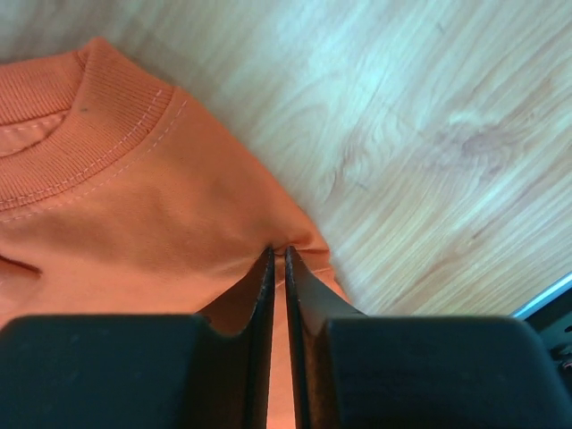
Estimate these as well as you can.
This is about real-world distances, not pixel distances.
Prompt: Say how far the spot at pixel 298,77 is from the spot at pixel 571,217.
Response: 6.0 inches.

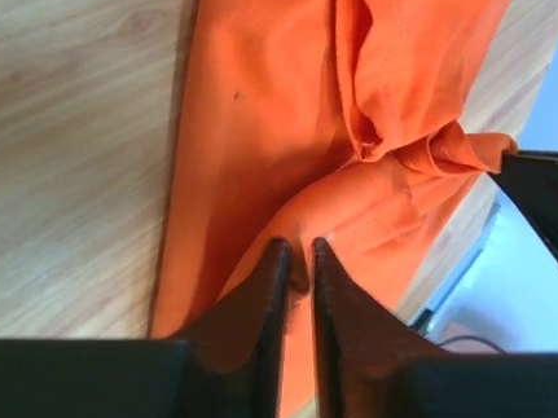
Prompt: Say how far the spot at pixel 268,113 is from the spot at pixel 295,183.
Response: 1.5 inches.

